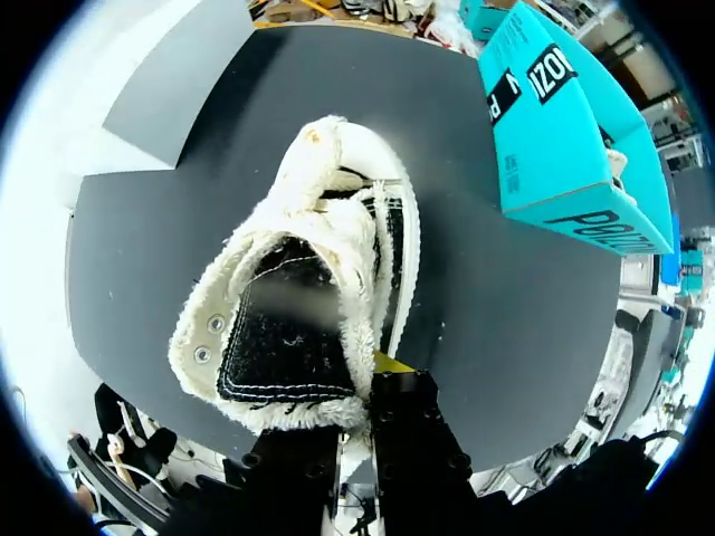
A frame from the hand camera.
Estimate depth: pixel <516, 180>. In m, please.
approx. 0.202 meters
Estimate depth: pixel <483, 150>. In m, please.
approx. 0.238 meters
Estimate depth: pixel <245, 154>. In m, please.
approx. 0.227 meters
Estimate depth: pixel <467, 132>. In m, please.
approx. 0.237 meters
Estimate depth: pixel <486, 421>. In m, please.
approx. 0.240 meters
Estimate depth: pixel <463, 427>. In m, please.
approx. 0.238 meters
